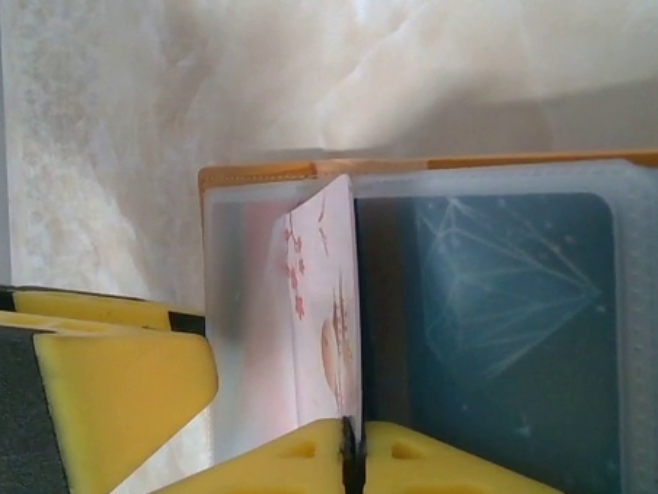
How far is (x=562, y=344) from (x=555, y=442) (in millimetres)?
13

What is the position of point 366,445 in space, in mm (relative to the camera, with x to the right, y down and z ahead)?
(5, 28, 81)

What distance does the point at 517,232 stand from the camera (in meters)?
0.073

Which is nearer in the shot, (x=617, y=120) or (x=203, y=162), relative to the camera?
(x=617, y=120)

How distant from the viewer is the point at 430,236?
9.0 cm

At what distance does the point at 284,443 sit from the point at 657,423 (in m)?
0.048

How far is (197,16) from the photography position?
0.583ft

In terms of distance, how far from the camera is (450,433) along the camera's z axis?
8.9 cm

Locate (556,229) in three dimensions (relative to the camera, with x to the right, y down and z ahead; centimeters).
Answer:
(2.8, -0.2, 6.9)

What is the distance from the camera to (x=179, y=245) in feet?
0.670

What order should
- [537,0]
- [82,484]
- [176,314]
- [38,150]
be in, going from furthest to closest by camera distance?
[38,150] > [176,314] > [82,484] > [537,0]

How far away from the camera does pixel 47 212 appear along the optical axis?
365 mm

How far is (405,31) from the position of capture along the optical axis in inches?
4.27

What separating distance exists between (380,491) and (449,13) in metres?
0.079

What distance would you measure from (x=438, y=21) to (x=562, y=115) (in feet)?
0.103

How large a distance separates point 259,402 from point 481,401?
78 mm

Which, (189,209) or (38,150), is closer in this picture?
(189,209)

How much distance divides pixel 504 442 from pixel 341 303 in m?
0.035

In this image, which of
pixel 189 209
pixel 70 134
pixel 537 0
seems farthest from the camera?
pixel 70 134

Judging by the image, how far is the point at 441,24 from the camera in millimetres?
101

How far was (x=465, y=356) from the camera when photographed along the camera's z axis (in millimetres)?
84

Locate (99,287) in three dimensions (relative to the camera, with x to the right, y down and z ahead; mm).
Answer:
(-113, 20, 287)
